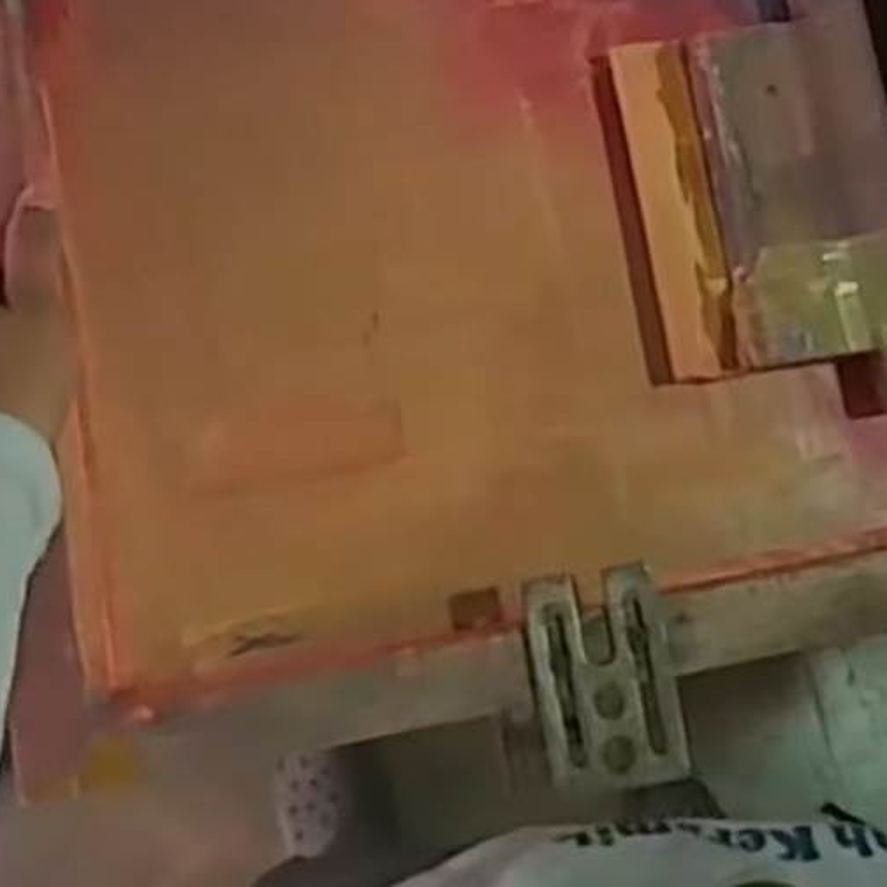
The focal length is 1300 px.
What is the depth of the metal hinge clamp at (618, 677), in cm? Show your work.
Edges: (569, 576), (609, 791)
Actual span: about 8.3 cm
Span in pixels = sqrt((609 - 569)^2 + (791 - 576)^2) = 219 px
Depth = focal length * actual span / span in pixels = 1300 * 8.3 / 219 = 49.3 cm
